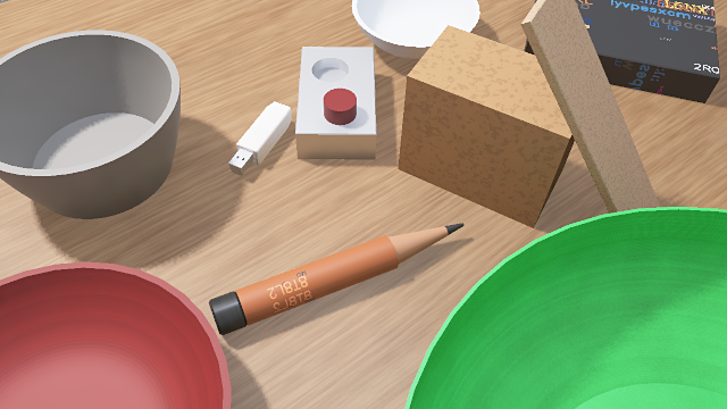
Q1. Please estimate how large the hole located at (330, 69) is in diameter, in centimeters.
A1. about 2.2 centimeters

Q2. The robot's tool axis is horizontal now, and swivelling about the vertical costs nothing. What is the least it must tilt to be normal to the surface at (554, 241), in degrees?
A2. about 3°

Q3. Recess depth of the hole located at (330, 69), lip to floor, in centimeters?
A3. about 0.8 centimeters

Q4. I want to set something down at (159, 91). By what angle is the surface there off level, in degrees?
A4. about 74°

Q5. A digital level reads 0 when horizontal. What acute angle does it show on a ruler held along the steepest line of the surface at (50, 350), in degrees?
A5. about 22°

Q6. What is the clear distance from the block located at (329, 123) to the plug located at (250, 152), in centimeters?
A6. about 0.5 centimeters

